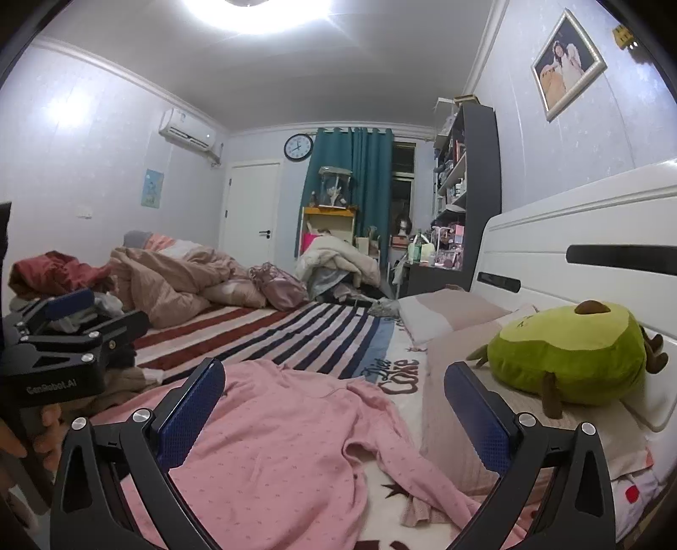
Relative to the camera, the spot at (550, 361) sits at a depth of 11 in.
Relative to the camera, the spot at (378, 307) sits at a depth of 53 in.
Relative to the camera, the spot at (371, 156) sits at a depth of 115 in.
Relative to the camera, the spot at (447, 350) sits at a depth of 26 in.
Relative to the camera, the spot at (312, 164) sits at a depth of 122 in.
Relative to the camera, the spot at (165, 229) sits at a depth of 100 in.
